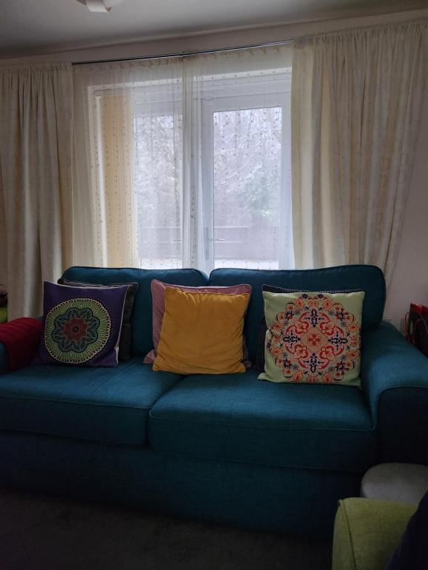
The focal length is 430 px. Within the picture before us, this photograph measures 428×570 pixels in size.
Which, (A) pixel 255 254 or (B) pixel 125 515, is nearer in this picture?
(B) pixel 125 515

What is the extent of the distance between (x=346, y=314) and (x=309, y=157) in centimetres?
119

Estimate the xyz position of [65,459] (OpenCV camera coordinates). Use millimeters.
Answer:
(-632, 743, 1816)

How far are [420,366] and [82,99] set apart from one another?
2.84 meters

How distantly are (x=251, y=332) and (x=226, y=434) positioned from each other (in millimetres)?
715

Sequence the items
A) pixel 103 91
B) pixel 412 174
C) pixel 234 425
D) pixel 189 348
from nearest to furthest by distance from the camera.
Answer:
1. pixel 234 425
2. pixel 189 348
3. pixel 412 174
4. pixel 103 91

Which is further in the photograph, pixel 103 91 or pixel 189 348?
pixel 103 91

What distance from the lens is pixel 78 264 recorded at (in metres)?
3.25

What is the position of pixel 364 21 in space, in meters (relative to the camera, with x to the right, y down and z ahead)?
(0.90, -1.58, 2.55)

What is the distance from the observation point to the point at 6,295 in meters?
3.36

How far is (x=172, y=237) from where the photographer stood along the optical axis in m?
3.01

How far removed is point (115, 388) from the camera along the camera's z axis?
1.87 metres

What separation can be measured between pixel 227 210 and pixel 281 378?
1.40 metres

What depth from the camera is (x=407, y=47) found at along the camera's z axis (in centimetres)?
243

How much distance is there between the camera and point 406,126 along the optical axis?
2.48m

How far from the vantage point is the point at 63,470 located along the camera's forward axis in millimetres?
1824

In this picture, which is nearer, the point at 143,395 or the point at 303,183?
the point at 143,395

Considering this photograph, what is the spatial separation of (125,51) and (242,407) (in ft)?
8.62

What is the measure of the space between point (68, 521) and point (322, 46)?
9.30ft

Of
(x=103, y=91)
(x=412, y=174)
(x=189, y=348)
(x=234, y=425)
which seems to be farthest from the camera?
(x=103, y=91)

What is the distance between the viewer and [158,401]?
178 centimetres

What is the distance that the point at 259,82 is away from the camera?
2.79 metres

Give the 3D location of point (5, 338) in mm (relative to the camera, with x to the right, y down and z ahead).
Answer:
(-1047, 267, 2141)
